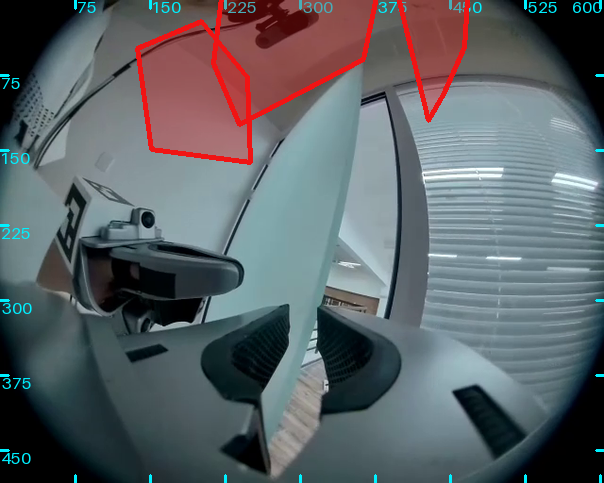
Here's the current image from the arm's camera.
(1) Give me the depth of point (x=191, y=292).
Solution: It's 8.1 cm away.
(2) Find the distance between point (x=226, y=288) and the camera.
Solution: Close to 10.2 cm.
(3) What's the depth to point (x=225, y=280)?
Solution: 10.1 cm.
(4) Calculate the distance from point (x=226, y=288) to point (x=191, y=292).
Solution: 2.7 cm or so.
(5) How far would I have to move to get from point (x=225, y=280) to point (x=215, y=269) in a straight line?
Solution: They're about 1.2 cm apart.
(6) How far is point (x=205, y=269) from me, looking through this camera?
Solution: Somewhere near 9.0 cm.
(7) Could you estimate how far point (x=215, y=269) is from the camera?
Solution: Estimated at 9.6 cm.
